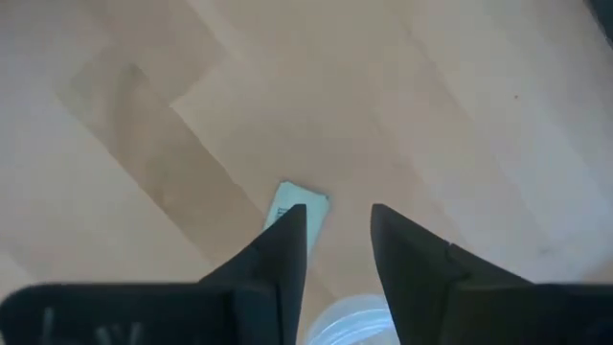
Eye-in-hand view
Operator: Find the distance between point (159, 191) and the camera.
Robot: Around 7.6 inches.
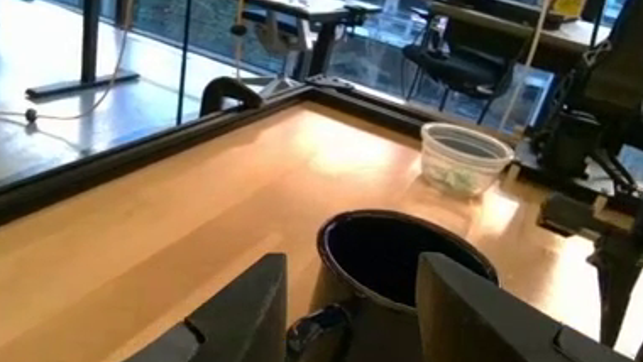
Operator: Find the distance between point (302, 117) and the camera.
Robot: Around 29.7 inches.
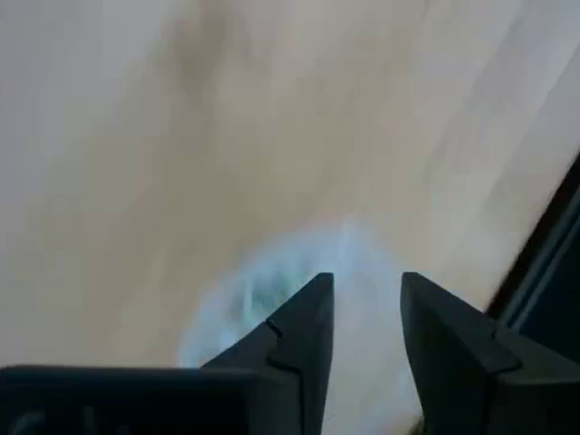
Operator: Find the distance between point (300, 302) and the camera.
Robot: Around 3.3 inches.
